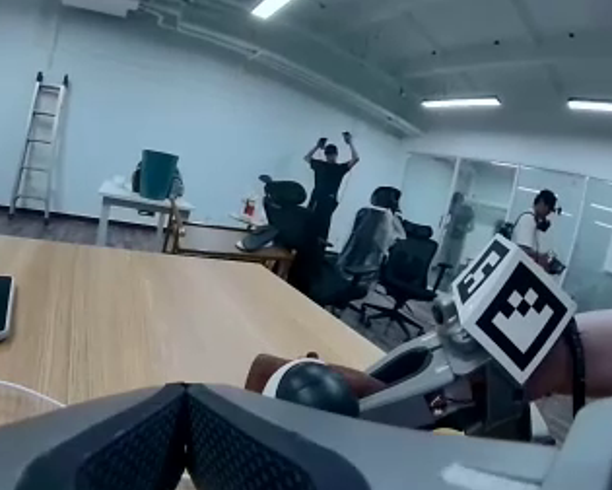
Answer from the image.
1. i need the depth for the spot at 317,121
487cm.
2. i need the depth for the spot at 32,41
205cm.
3. i need the depth for the spot at 389,354
30cm.
4. i need the depth for the spot at 224,240
149cm.
